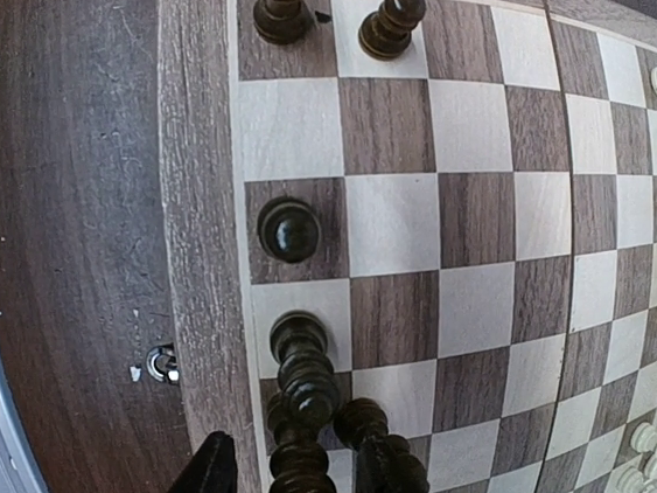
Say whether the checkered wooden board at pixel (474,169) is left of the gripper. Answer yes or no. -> No
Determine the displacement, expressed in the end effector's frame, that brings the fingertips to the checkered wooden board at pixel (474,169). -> 0.058 meters to the right / 0.059 meters up / 0.054 meters forward
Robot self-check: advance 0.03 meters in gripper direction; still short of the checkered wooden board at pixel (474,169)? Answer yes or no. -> Yes
